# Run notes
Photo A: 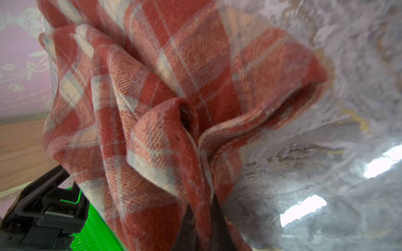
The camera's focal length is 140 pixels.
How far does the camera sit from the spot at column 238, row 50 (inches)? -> 3.6
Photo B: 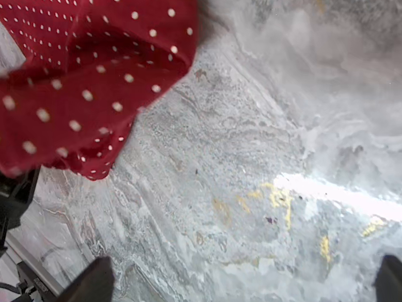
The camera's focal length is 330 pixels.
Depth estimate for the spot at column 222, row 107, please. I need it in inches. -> 6.9
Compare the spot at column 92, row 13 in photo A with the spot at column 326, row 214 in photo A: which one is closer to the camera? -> spot at column 326, row 214 in photo A
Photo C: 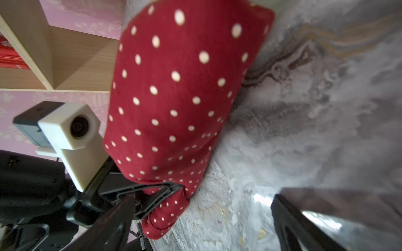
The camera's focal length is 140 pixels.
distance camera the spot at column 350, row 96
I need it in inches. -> 2.6
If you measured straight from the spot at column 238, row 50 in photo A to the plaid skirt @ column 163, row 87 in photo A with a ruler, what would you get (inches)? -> 2.4
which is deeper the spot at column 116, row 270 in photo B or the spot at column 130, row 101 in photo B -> spot at column 116, row 270 in photo B
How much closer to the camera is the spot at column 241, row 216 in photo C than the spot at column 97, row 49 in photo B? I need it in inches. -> 1.9
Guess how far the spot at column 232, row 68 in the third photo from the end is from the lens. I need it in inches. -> 3.7
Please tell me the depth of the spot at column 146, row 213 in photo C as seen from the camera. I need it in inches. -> 7.0
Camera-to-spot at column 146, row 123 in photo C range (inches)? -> 3.0
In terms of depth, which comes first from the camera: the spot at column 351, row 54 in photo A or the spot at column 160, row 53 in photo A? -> spot at column 351, row 54 in photo A
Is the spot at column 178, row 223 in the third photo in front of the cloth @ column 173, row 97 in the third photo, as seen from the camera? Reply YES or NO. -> NO.
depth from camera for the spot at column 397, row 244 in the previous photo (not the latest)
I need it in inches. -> 5.0
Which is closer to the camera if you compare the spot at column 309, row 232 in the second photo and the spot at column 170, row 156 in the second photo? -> spot at column 309, row 232 in the second photo
